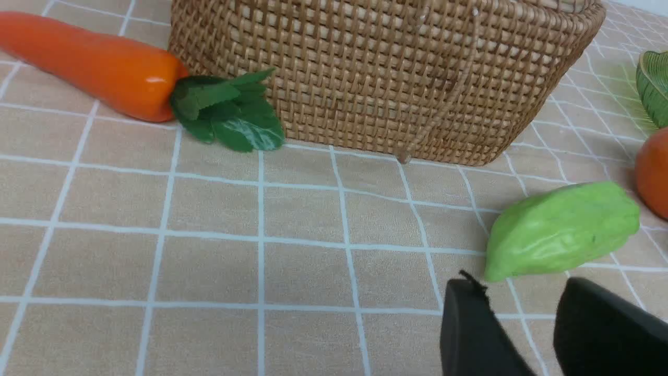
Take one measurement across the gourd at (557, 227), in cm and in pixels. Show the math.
True size ≈ 4.6 cm
Edge pixels: (549, 192), (568, 269)
Size in the image = √((568 - 549)² + (269 - 192)²) = 79 px
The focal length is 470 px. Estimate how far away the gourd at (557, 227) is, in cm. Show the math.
Depth = focal length · true size / size in the image = 470 · 4.6 / 79 = 27.4 cm
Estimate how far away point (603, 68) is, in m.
0.578
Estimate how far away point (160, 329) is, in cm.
19.9
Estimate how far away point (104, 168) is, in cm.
25.0
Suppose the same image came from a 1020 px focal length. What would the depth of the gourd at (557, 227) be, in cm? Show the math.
Depth = focal length · true size / size in the image = 1020 · 4.6 / 79 = 59.4 cm
